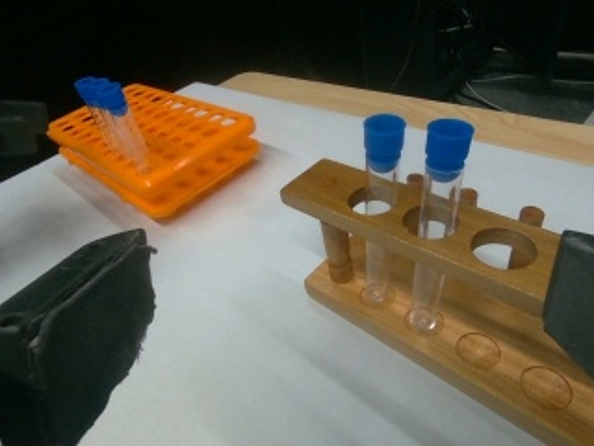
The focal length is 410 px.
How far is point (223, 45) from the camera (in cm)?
141.5
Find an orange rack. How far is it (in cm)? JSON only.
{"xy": [201, 144], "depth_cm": 34.8}
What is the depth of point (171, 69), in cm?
125.7
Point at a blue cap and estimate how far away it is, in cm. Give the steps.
Location: (383, 125)
Opposite edges: (385, 114), (385, 171)
Apparent size = 171 - 114 = 57 px
Real size ≈ 2.3 cm
Distance from the camera = focal length × real size / apparent size = 410 × 2.3 / 57 = 16.5 cm
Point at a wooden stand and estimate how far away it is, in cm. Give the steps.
Location: (490, 352)
Opposite edges: (433, 370), (534, 208)
Apparent size = √((534 - 433)² + (370 - 208)²) = 191 px
Real size ≈ 9.1 cm
Distance from the camera = focal length × real size / apparent size = 410 × 9.1 / 191 = 19.5 cm
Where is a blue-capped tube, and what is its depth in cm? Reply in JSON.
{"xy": [450, 132], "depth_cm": 14.3}
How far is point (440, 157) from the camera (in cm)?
14.5
